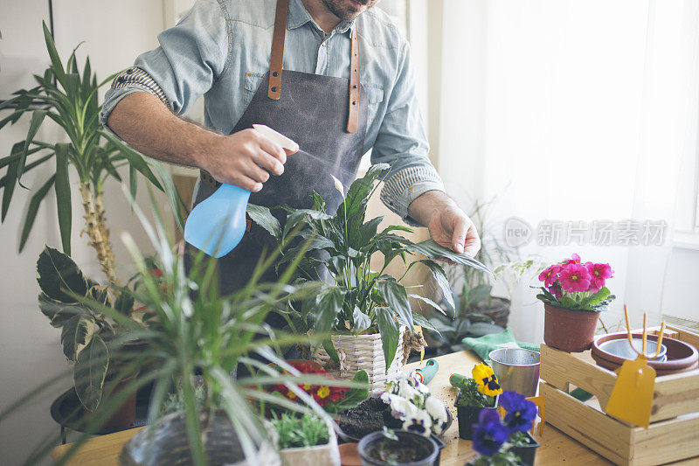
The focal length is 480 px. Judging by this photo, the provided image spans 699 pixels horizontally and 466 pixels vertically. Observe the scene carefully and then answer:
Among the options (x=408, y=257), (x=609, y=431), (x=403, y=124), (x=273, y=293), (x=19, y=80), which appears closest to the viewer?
(x=273, y=293)

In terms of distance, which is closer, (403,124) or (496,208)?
(403,124)

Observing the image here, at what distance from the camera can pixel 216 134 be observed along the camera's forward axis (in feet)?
3.35

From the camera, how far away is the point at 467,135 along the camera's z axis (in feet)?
8.16

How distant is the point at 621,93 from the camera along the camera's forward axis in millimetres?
1726

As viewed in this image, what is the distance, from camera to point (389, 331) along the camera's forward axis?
34.6 inches

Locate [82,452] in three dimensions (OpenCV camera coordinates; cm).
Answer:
(-47, 38, 85)

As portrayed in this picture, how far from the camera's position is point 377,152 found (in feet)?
5.17

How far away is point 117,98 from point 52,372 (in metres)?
1.58

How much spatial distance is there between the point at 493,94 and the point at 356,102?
3.58 ft

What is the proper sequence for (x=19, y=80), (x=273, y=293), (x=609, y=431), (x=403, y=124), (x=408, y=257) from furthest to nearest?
(x=408, y=257) > (x=19, y=80) > (x=403, y=124) > (x=609, y=431) > (x=273, y=293)

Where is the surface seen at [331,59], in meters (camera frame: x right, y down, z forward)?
(-0.05, -0.51, 1.41)

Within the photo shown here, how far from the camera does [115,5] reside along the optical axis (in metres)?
2.29

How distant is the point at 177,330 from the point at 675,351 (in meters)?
0.87

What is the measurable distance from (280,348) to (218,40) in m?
0.79

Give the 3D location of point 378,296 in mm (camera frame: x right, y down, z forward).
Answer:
(61, 132, 1003)

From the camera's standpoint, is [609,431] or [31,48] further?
[31,48]

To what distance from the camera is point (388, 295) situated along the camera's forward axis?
89 cm

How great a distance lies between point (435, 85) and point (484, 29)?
47 cm

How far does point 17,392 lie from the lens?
2.08 m

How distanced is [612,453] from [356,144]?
1035 mm

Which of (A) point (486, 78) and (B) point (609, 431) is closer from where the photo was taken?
(B) point (609, 431)

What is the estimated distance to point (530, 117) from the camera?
2078 millimetres
